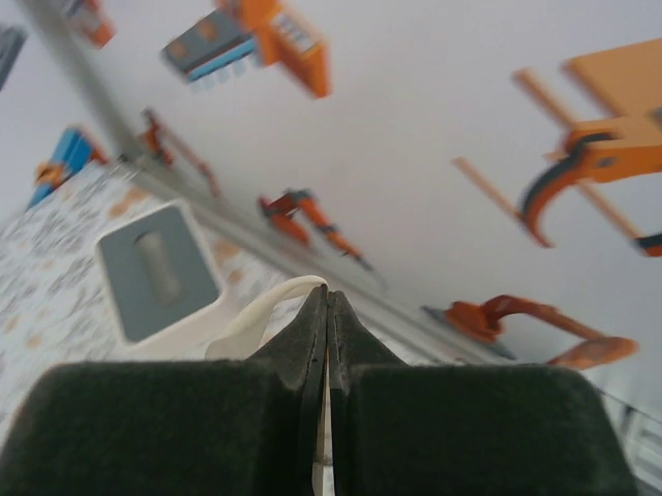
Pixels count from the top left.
Input: Check whether the surface at (547, 113) lies at a greater depth than the surface at (21, 185).
Output: no
Input: What's the distance from my viewpoint to the surface at (503, 222), in mm?
Output: about 327 mm
Input: how far is the surface at (482, 333) from the surface at (360, 78) in real life
In mm, please.
Output: about 323 mm
Input: From the camera, how far is the surface at (360, 78), in mm?
Output: about 309 mm
Input: how far the surface at (72, 264) from the surface at (21, 185)
In mm, please.
Output: about 171 mm
Input: Please tell me the depth of the surface at (357, 285) as seen from the camera. In mm, please.
Output: about 544 mm
Input: From the camera's point of view, which is nearer: the surface at (482, 333) or the surface at (72, 264)?
Output: the surface at (482, 333)
Input: Please determine how far apart the surface at (503, 222) and the surface at (547, 113) are. In mm, please.
Output: about 107 mm
